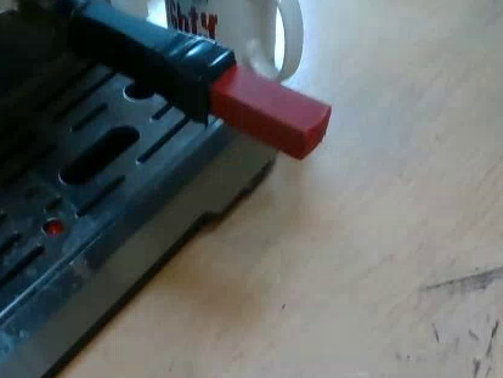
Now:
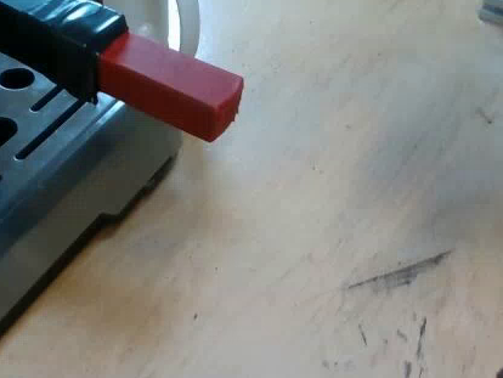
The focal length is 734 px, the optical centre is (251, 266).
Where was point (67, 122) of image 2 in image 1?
[181, 130]
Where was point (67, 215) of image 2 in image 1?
[177, 212]
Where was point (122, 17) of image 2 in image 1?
[231, 53]
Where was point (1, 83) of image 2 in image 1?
[127, 94]
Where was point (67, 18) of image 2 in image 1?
[187, 54]
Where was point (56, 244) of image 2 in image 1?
[166, 237]
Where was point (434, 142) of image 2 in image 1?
out of view
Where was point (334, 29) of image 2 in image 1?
[432, 42]
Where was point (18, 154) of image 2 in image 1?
[139, 158]
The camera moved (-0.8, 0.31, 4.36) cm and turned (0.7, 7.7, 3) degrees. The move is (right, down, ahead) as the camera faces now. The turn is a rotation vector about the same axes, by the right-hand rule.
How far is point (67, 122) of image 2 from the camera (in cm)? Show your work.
Match in image 1: (181, 130)
Lens distortion: small
Without the rotation = (181, 130) rotated by (-0.7, -7.7, -3) degrees = (73, 143)
Disparity in y = 143 - 122 = 21 px
Pixels from centre = 143 - 266 = -123 px
Depth = (focal length × move down - pixels from centre × move ahead) / disparity = (734 × 0.31 - (-123) × 4.36) / 21 = (227.54 - (-536.28)) / 21 = 763.82 / 21 = 36.4 cm
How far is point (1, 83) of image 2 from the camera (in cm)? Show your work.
Match in image 1: (127, 94)
Lens distortion: small
Without the rotation = (127, 94) rotated by (-0.7, -7.7, -3) degrees = (14, 107)
Disparity in y = 107 - 83 = 24 px
Pixels from centre = 107 - 266 = -159 px
Depth = (focal length × move down - pixels from centre × move ahead) / disparity = (734 × 0.31 - (-159) × 4.36) / 24 = (227.54 - (-693.24)) / 24 = 920.78 / 24 = 38.4 cm
